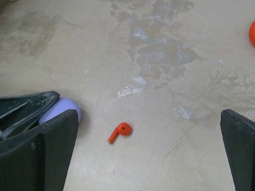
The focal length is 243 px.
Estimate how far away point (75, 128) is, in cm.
14.6
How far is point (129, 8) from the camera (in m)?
0.369
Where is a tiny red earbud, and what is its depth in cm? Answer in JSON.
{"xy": [119, 130], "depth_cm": 28.9}
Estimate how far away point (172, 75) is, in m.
0.315
